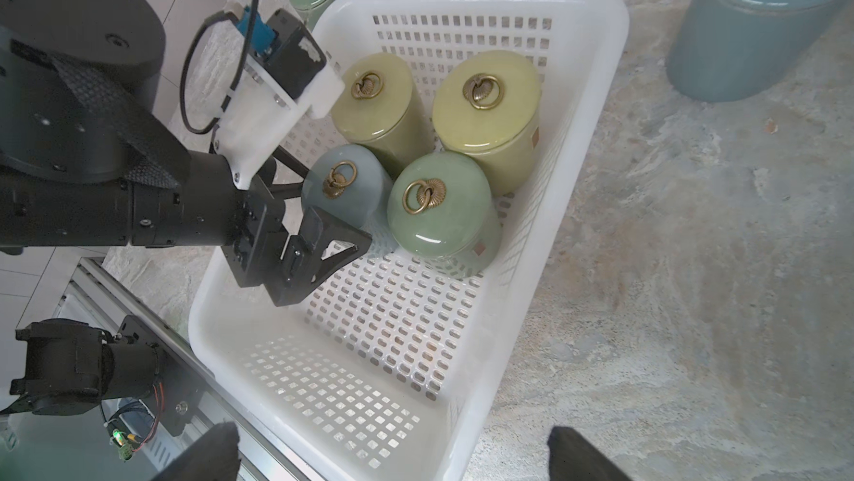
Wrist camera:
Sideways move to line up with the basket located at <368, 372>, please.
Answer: Left 2.7 cm
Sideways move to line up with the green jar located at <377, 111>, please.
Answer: Left 1.5 cm
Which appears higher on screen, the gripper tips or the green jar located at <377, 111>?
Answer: The green jar located at <377, 111>
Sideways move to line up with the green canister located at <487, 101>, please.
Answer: Right 6.7 cm
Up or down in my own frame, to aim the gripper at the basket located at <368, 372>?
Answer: Down
